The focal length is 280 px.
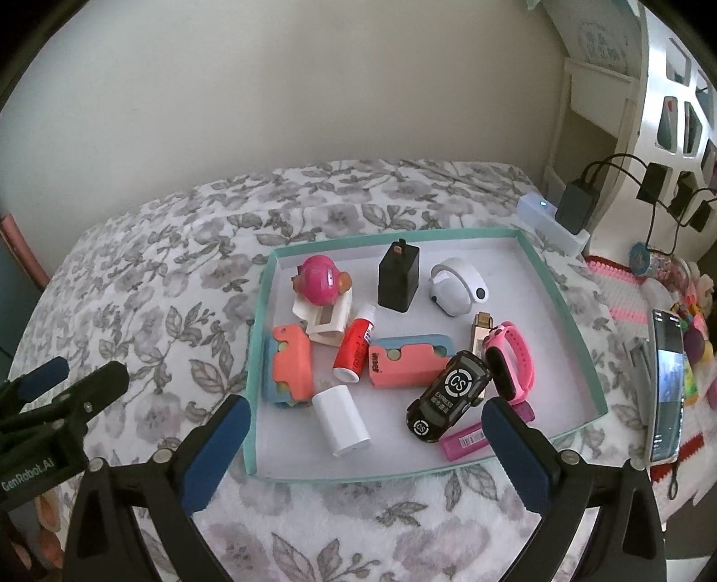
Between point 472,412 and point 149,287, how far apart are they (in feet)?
1.47

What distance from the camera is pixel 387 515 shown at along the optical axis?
152 mm

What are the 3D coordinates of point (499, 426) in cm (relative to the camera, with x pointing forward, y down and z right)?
(8.1, 4.7, 5.0)

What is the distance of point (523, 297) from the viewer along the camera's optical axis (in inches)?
10.33

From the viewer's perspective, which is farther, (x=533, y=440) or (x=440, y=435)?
(x=440, y=435)

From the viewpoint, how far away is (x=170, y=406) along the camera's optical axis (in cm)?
21.8

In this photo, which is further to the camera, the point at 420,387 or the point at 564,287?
the point at 564,287

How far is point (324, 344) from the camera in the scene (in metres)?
0.25

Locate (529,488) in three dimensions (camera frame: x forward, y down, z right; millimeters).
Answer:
(56, 58, 52)

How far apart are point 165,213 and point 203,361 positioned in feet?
1.41

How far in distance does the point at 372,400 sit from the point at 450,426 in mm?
67

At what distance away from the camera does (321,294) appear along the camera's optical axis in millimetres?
217

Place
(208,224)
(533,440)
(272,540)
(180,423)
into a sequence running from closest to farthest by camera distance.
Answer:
(533,440), (272,540), (180,423), (208,224)

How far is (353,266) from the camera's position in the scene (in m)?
0.31

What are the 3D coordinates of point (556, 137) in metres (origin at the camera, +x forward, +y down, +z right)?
(0.417, -0.342, 0.416)

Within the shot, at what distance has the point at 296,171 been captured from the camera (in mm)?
495

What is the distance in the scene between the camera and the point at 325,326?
228mm

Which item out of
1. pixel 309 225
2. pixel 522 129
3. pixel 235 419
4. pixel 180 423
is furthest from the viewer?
pixel 522 129

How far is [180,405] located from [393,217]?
13.27 inches

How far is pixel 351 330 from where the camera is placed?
226 millimetres

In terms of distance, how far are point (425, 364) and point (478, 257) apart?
0.534 feet

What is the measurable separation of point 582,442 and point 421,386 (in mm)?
166
